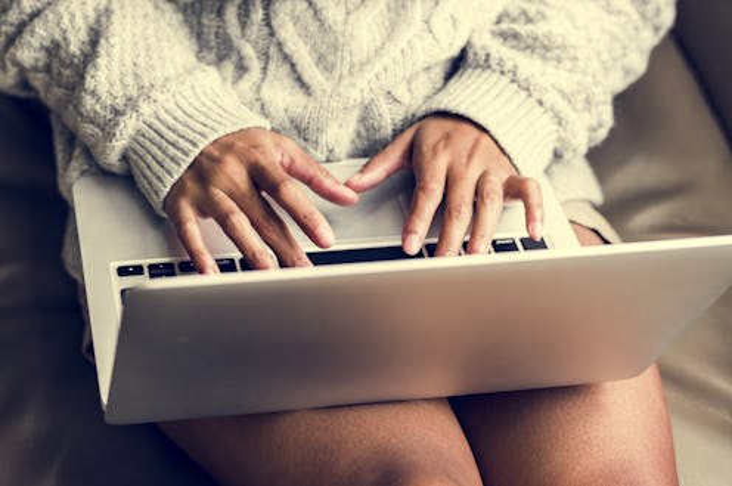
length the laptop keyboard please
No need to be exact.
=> 0.27 metres
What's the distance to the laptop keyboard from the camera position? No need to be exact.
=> 1.00 metres
